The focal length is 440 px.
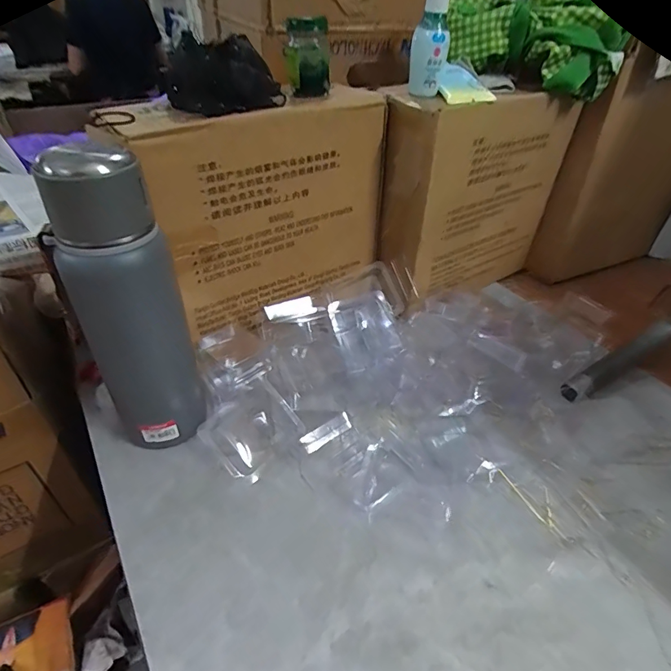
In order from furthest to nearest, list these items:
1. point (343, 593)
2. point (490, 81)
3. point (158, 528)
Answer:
point (490, 81)
point (158, 528)
point (343, 593)

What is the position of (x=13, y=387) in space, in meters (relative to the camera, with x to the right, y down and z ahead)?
(-0.353, 0.057, 0.479)

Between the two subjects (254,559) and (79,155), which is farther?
(254,559)

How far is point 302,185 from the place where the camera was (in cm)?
46.7

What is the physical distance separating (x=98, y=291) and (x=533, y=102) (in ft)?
1.692

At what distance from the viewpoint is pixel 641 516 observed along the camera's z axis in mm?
400

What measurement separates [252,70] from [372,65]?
316 millimetres

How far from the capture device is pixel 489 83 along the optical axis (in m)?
0.529

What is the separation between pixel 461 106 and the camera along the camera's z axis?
17.98 inches

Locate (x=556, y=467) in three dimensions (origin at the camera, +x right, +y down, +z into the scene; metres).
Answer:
(0.219, 0.130, 0.432)

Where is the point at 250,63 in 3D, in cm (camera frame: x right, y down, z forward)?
(-8.1, -25.9, 41.6)

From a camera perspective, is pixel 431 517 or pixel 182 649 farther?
pixel 431 517

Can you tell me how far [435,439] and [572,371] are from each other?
19.5cm

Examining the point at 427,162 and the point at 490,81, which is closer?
the point at 427,162

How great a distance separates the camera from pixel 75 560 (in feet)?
2.245

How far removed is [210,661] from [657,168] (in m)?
0.862

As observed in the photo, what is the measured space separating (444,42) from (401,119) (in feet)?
0.274

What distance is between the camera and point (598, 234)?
711 millimetres

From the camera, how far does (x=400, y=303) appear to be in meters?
0.580

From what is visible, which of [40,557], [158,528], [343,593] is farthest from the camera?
[40,557]

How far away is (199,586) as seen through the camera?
341 millimetres

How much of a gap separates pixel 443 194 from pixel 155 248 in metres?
0.330

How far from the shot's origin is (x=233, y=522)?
1.256 ft
